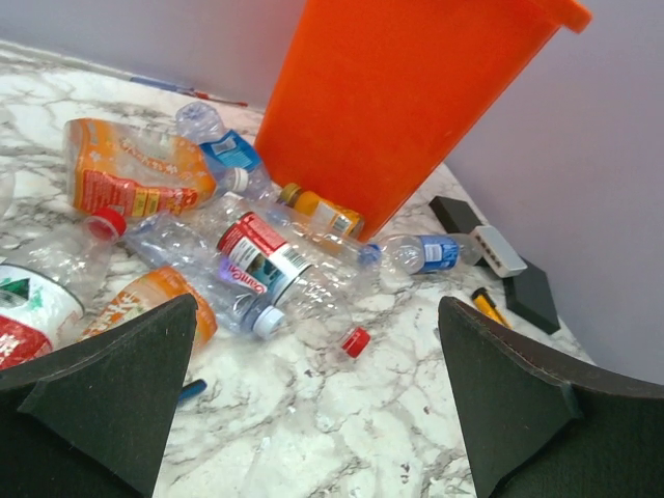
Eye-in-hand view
### Does the bin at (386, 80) lie left or right of the jaws?
Confirmed: right.

### does the gripper need to shift right to line up with the orange label at (137, 171)
True or false?
false

### Along the approach axis only, how far from the fingertips to the orange label at (137, 171)? (in metres)
0.252 m ahead.

